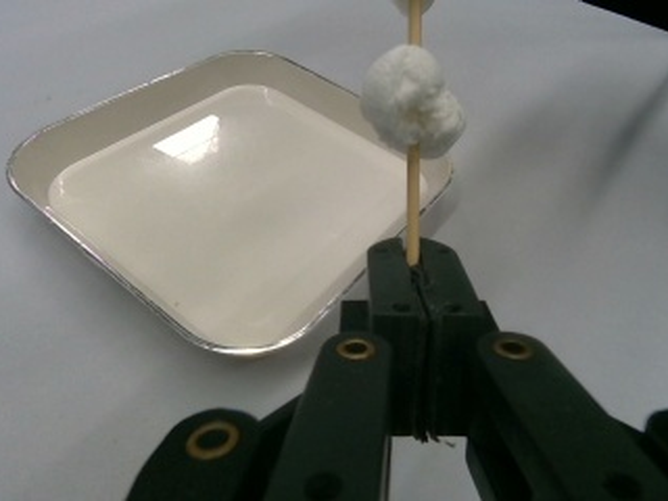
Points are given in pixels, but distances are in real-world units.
Let me check the distance from the spot at (349, 337) to the spot at (595, 57).
About 37.8 centimeters
Is the spot at (595, 57) in front of the spot at (493, 115), as seen from the camera?
No
Given the spot at (109, 107) and the spot at (545, 28), return the one farther from the camera.
The spot at (545, 28)
Pick the farther one: the spot at (309, 36) or the spot at (3, 147).
The spot at (309, 36)
Give me the depth of the spot at (349, 337).
About 7.6 centimeters
What is the distance between the spot at (109, 107) and the spot at (493, 115), measured point to point?
About 21.3 centimeters
